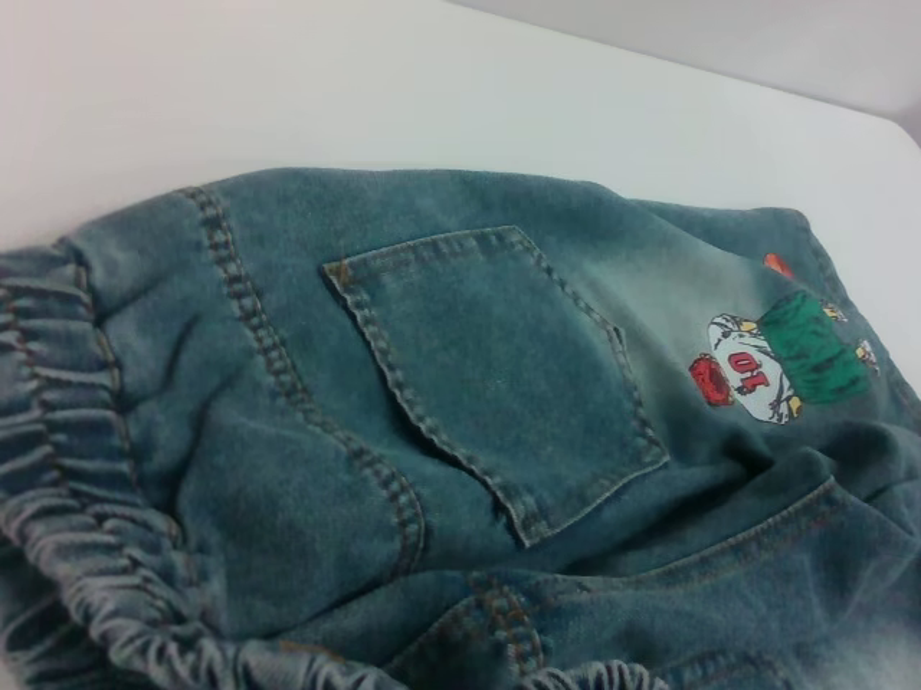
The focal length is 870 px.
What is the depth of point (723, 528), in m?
0.301
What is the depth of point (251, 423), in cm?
23.3
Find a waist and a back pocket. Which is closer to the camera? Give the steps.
Waist: at (59, 431), depth ≈ 20.6 cm
Back pocket: at (490, 374), depth ≈ 31.3 cm
Comparison: 20.6 < 31.3
Closer: waist
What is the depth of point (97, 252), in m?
0.222
